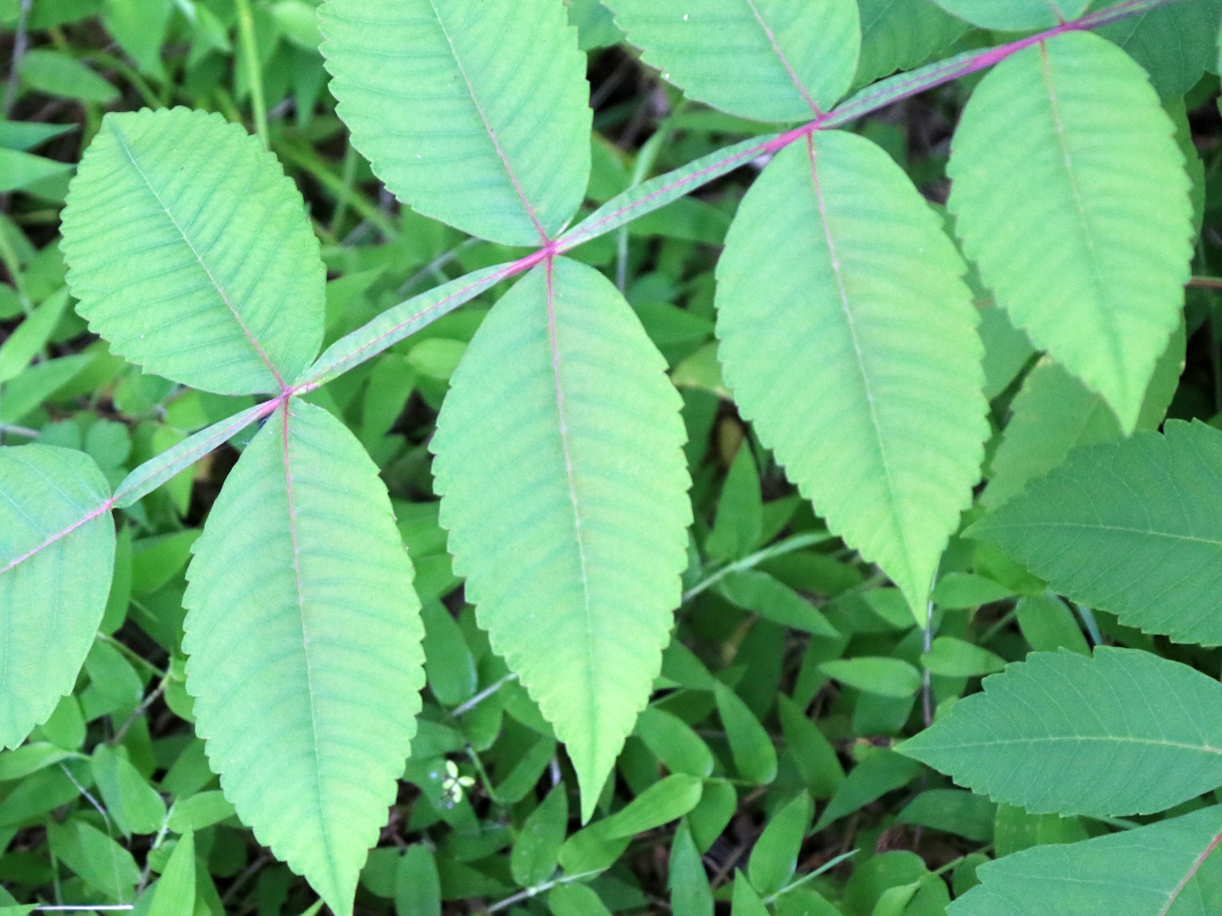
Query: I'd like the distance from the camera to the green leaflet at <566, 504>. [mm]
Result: 322 millimeters
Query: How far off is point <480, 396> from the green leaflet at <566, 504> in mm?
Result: 25 millimeters
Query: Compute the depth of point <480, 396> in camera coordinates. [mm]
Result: 328 millimeters
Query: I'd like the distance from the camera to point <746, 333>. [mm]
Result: 319 millimeters
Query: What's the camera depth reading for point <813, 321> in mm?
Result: 318 millimeters
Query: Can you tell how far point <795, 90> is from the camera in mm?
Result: 333 millimeters
